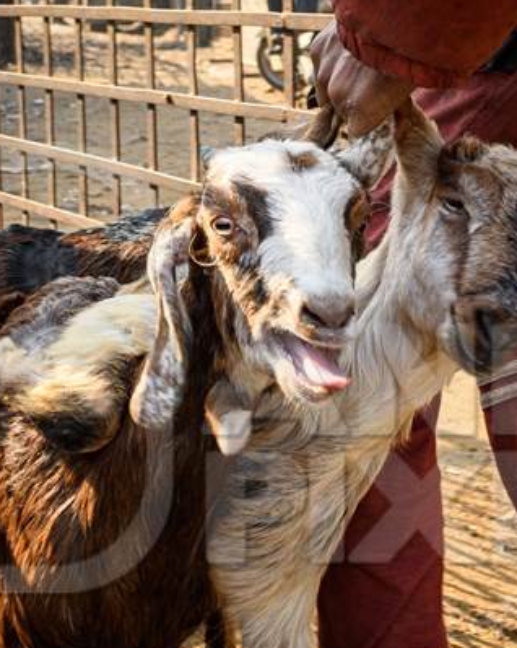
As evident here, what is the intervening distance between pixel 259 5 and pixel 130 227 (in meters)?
18.7

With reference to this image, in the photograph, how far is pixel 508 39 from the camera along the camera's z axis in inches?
108

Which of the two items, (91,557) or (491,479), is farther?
(491,479)

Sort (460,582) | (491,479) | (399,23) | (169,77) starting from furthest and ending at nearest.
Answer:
(169,77) > (491,479) > (460,582) > (399,23)

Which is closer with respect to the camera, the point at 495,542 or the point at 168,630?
the point at 168,630

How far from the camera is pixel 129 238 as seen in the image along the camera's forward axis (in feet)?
12.4

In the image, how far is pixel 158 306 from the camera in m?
2.60

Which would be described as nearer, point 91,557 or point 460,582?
point 91,557

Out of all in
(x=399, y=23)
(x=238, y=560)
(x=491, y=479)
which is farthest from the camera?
(x=491, y=479)

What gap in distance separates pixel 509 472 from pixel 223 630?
2.47 ft

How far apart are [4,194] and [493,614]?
13.5ft

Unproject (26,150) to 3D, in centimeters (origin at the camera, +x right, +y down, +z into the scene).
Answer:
(-123, -92, 712)

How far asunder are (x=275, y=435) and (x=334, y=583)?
43 centimetres

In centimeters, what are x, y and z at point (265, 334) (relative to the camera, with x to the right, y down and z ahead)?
(1, 2, 241)

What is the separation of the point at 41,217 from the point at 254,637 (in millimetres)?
4632

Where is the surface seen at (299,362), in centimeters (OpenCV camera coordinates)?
(7, 7, 237)

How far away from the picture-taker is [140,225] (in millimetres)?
3884

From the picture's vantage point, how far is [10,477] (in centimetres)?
291

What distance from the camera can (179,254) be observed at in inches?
102

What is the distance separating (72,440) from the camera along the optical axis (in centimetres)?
269

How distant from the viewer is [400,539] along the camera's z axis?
2.96m

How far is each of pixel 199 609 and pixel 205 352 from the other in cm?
57

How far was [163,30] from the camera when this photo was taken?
23442mm
